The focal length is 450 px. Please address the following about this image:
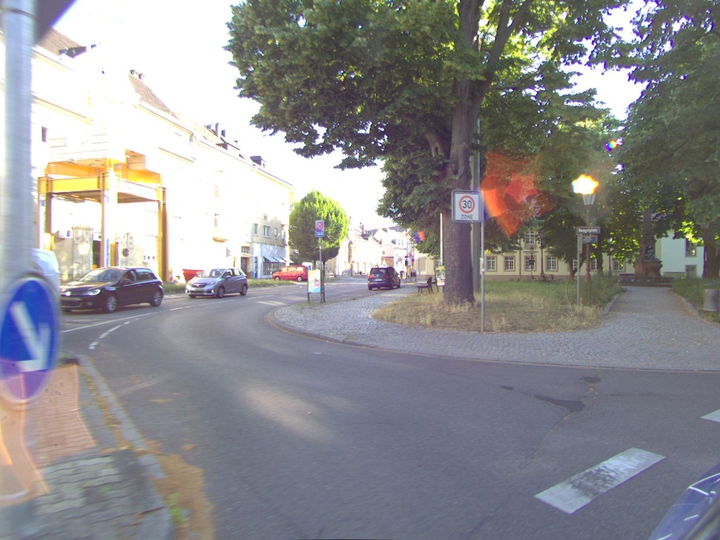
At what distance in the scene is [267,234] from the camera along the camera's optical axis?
62801 millimetres

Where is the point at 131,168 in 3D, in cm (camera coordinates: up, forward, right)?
(620, 2784, -1455)

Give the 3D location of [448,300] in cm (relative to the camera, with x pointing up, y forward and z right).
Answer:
(-78, 1187, 234)

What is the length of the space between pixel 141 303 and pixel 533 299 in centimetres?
1423

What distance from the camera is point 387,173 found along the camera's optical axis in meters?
23.1

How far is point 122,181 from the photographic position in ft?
83.7

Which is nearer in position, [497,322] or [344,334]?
[344,334]

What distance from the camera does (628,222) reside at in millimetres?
44419

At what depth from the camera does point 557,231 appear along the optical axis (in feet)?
132

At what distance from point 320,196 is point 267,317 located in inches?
1979

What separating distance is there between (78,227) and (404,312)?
96.2 ft

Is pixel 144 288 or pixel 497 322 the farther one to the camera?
pixel 144 288

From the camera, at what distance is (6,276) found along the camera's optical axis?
6.40 m

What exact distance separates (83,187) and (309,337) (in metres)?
21.7

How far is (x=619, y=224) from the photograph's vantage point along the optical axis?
4235 centimetres

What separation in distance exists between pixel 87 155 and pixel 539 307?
995 inches

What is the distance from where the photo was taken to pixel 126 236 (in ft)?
118

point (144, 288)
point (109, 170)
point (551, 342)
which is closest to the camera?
point (551, 342)

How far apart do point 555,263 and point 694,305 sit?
47.0 metres

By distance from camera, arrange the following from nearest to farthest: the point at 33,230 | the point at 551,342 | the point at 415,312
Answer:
the point at 551,342, the point at 415,312, the point at 33,230

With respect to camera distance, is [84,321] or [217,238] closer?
[84,321]

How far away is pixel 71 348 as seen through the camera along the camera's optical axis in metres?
7.21

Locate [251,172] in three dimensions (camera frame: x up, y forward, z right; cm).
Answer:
(1222, 5759, -1412)
